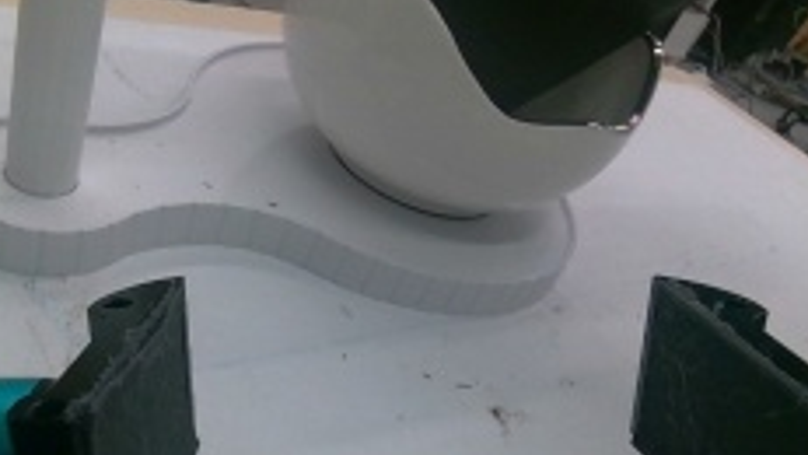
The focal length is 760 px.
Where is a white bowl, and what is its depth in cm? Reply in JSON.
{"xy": [456, 159], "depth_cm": 24.2}
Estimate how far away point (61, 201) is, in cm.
21.3
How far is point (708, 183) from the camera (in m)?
0.493
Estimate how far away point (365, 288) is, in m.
0.254
